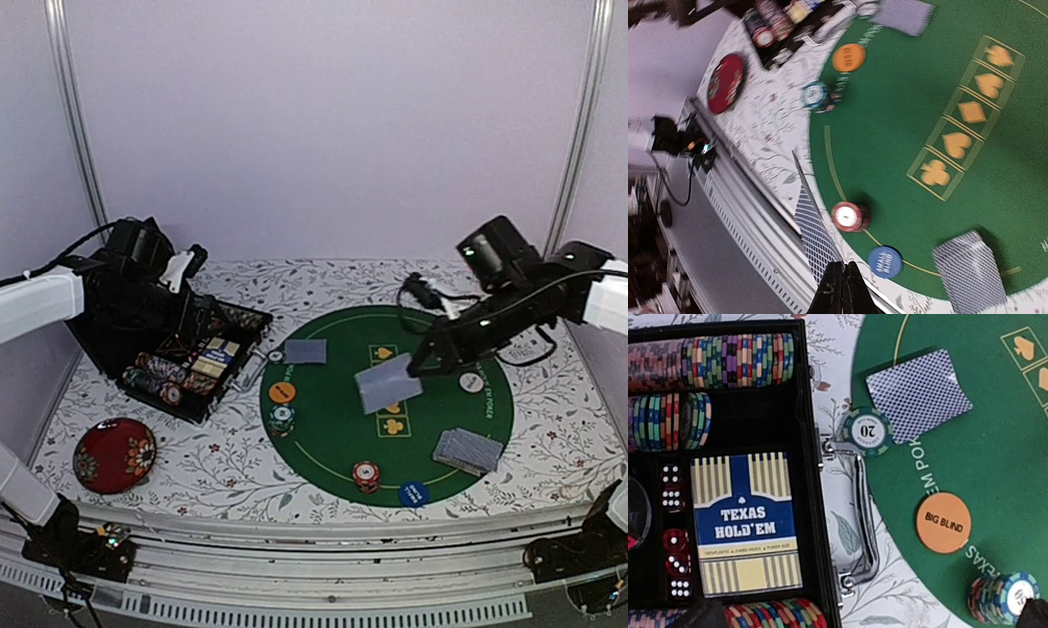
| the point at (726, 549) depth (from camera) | 9 inches |
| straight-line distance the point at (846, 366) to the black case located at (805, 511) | 5 inches |
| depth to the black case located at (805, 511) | 9 inches |
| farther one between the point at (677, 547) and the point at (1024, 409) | the point at (1024, 409) |
